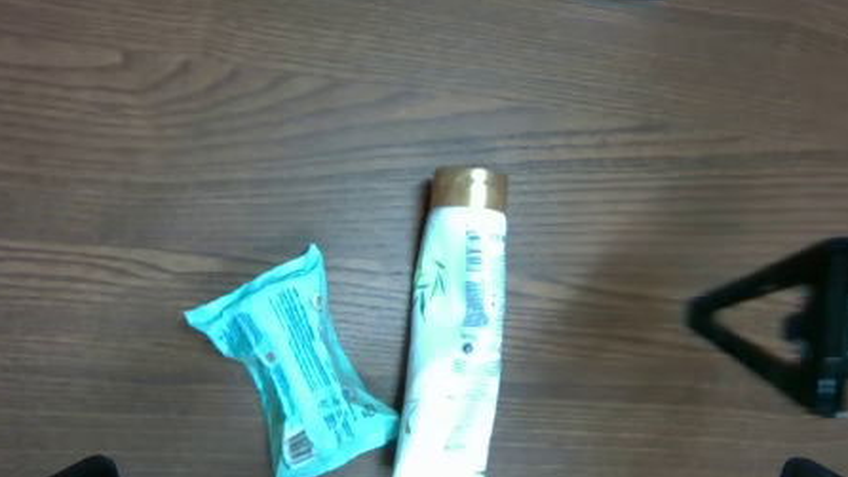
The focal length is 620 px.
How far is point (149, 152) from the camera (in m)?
0.376
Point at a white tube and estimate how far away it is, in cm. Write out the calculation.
Position in the image: (462, 263)
Endpoints: (411, 339), (501, 350)
Span in the image = sqrt((501 - 411)^2 + (350 - 339)^2) = 91 px
Real span ≈ 5.5 cm
Distance = focal length * real span / span in the image = 620 * 5.5 / 91 = 37.5 cm
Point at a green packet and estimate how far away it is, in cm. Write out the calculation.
Position in the image: (269, 324)
Endpoints: (251, 281), (345, 461)
Span in the image = sqrt((345 - 251)^2 + (461 - 281)^2) = 203 px
Real span ≈ 11.9 cm
Distance = focal length * real span / span in the image = 620 * 11.9 / 203 = 36.3 cm
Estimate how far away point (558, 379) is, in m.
0.420
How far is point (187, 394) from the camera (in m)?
0.369
